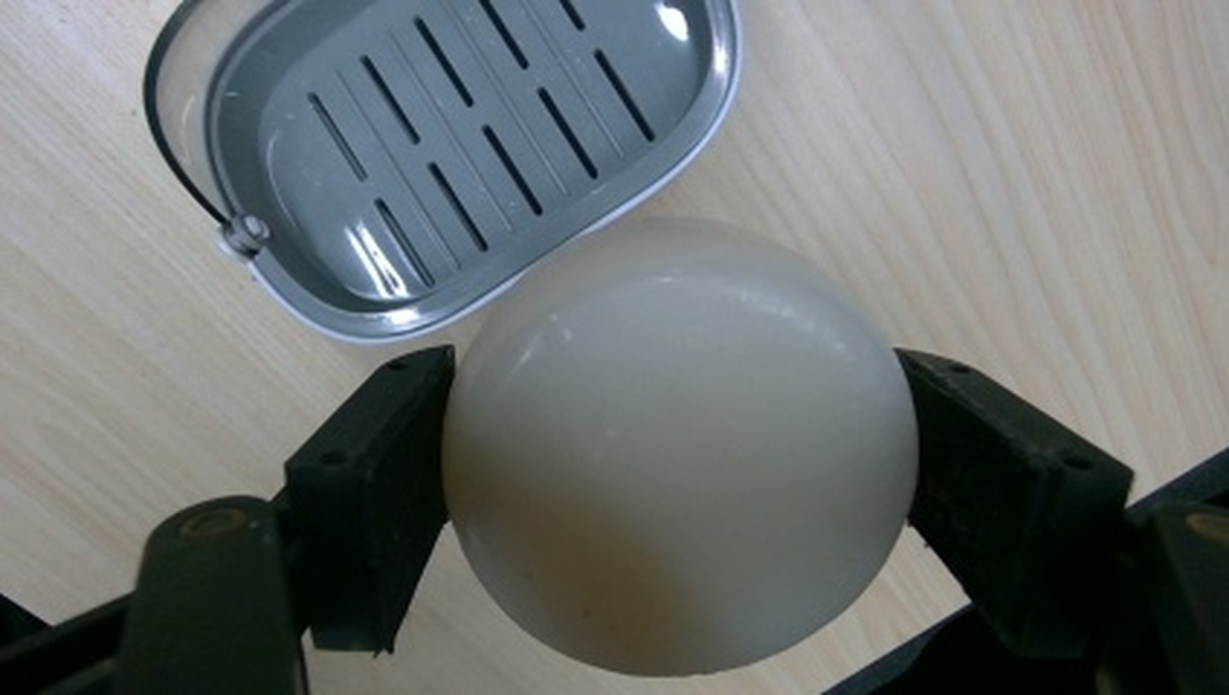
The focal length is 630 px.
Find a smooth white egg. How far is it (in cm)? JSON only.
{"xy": [679, 430], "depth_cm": 7.7}
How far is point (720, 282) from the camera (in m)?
0.074
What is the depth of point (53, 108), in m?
0.176
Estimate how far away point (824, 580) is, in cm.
8.3
